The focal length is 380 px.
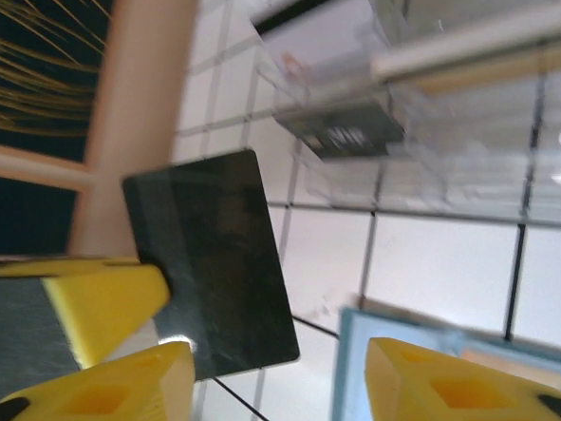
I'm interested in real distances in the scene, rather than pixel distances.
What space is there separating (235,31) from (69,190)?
0.348 meters

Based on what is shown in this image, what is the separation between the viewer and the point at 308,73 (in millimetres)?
251

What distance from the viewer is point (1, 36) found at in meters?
0.517

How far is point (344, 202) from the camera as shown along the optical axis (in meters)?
0.310

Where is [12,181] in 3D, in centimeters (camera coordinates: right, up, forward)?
(-38.9, 4.3, 53.1)

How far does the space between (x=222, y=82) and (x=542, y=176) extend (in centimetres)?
40.6

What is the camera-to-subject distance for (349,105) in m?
0.219

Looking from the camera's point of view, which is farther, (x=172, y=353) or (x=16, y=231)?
(x=16, y=231)

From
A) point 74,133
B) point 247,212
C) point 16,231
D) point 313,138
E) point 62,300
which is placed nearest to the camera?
point 62,300

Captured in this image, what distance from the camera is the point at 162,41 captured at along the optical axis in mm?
653

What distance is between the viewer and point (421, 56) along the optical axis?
0.529 ft

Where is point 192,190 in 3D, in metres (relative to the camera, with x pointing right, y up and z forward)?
(-0.034, 0.008, 0.143)

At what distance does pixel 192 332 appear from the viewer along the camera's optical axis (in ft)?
0.472

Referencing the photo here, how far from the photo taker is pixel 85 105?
1.920 feet

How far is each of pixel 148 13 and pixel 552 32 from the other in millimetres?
660

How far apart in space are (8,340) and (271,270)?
9.0cm

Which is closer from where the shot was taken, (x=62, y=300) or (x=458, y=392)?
(x=458, y=392)

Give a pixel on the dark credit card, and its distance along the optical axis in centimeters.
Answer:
(210, 264), 14.3 centimeters
